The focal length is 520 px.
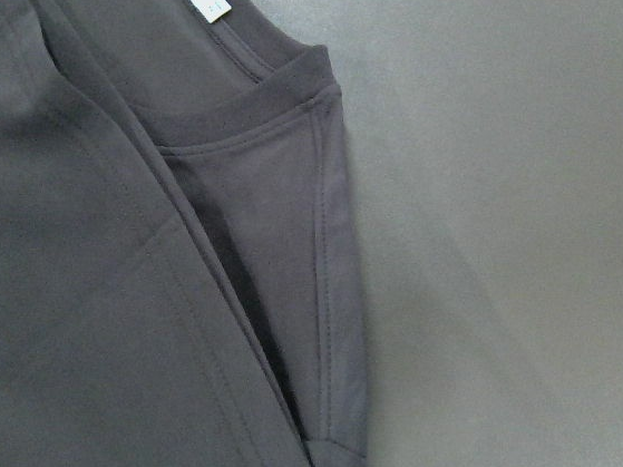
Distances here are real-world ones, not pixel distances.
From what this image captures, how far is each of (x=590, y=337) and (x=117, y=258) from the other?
0.205 metres

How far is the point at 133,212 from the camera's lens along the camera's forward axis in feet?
0.760

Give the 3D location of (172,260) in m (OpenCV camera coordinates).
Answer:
(-0.062, 0.012, 0.227)

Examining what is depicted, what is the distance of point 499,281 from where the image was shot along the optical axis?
217 mm

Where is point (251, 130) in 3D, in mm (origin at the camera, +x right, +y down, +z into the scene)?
(-27, -46, 228)

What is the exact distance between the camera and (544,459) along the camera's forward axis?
0.209 meters

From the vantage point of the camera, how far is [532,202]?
0.719 feet

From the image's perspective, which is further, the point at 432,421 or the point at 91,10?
the point at 91,10

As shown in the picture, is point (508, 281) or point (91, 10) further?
point (91, 10)

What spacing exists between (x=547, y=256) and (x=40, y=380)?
229 millimetres

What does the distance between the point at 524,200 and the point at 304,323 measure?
0.347 ft

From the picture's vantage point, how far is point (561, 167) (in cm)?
22.0

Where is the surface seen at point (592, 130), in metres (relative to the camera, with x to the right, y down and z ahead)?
(0.118, -0.043, 0.221)

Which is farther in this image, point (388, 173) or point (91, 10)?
point (91, 10)

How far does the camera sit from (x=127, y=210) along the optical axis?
0.232 m

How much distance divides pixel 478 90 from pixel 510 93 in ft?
0.045

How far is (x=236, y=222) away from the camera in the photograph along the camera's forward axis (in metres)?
0.228

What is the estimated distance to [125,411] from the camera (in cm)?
22.1

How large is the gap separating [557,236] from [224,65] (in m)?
0.162

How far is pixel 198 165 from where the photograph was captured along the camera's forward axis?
0.231 meters
